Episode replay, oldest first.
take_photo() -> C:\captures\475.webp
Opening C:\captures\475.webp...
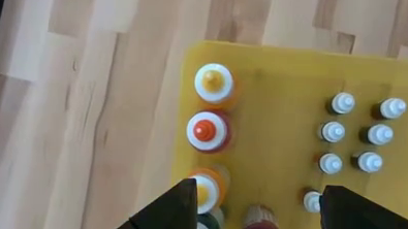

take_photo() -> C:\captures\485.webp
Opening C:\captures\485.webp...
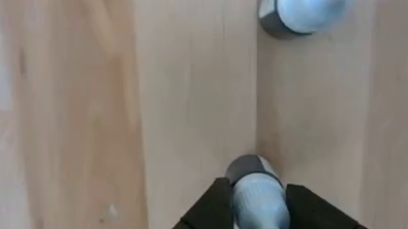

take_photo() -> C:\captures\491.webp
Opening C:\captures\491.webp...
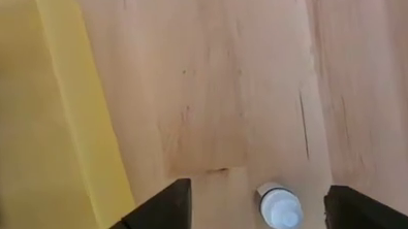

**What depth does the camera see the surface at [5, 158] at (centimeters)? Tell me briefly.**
That's 18.5cm.

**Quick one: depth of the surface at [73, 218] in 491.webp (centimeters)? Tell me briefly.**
The camera is 18.1cm from the surface at [73, 218] in 491.webp.

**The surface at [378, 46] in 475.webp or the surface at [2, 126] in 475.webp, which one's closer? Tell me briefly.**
The surface at [378, 46] in 475.webp sits closer.

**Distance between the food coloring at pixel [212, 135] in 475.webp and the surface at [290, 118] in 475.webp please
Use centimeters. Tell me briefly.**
Looks like 12.1cm.

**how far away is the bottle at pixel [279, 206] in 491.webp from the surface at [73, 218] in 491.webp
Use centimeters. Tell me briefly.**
Just about 11.1cm.

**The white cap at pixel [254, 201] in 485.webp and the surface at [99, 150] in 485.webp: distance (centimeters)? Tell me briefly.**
That's roughly 6.5cm.

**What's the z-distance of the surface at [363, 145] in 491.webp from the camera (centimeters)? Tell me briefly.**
Roughly 17.8cm.

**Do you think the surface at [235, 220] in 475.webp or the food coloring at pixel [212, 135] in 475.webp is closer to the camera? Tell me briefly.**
Going with the food coloring at pixel [212, 135] in 475.webp.

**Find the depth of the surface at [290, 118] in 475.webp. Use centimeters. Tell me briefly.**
That's 32.3cm.

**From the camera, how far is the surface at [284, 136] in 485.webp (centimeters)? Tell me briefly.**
Around 13.2cm.

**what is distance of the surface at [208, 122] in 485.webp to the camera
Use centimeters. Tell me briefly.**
Looks like 12.9cm.

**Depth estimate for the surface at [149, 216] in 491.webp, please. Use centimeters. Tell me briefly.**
7.6cm.

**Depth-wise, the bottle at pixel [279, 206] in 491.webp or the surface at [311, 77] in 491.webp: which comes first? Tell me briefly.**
That's the bottle at pixel [279, 206] in 491.webp.

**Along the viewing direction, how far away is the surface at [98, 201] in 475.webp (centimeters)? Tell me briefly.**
Maybe 34.6cm.

